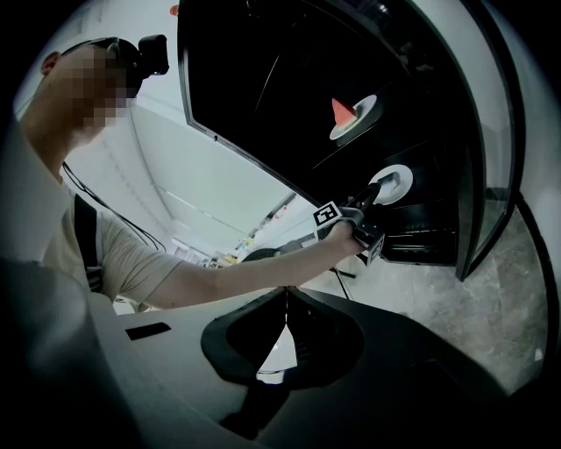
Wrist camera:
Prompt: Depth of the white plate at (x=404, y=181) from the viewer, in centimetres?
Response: 24.7

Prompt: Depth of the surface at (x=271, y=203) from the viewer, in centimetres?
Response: 138.4

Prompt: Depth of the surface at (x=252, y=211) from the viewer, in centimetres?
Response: 160.5

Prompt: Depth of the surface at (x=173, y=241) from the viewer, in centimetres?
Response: 390.4

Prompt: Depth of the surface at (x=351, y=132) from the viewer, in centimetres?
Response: 22.5

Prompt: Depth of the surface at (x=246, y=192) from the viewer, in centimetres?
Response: 131.0

